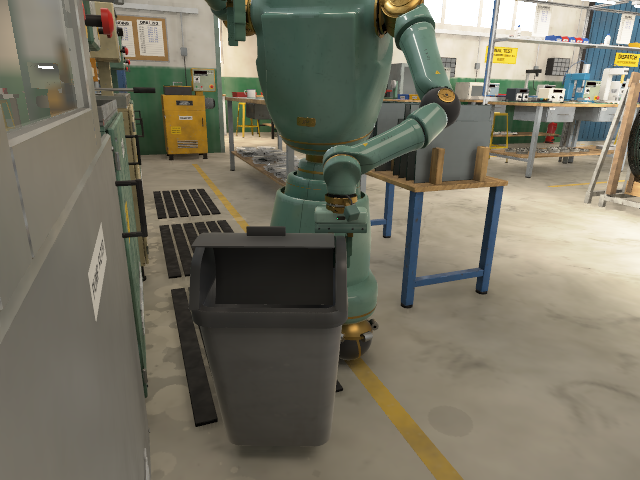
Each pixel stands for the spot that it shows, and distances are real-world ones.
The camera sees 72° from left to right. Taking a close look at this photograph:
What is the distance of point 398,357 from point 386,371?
0.097 metres

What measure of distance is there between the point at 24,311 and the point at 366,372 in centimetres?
133.0

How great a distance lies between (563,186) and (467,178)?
3225mm

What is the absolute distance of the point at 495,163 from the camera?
19.366ft

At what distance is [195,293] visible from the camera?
0.865 meters

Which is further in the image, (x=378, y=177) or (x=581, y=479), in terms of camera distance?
(x=378, y=177)

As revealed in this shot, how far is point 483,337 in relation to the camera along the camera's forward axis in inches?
64.45

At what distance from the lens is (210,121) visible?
6.272 metres

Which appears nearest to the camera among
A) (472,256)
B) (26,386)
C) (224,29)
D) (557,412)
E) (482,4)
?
(26,386)

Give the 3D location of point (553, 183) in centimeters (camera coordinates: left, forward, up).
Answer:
(-245.1, 460.1, 59.3)

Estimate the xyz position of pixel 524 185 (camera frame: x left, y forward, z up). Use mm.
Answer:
(-2085, 4468, 556)

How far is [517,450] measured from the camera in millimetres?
1117

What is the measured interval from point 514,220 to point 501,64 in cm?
579.1

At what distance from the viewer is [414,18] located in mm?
1047

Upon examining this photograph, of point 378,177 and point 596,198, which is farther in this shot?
point 596,198

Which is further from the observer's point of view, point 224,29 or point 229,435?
point 224,29

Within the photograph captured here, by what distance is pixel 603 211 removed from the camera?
3.497 metres

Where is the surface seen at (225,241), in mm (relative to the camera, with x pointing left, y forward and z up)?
(175, 811, -3)

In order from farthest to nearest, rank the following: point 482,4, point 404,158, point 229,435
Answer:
point 482,4
point 404,158
point 229,435

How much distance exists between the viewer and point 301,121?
1267 millimetres

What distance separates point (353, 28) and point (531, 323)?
4.309 feet

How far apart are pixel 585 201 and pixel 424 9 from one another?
3.383 meters

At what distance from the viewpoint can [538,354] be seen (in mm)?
1535
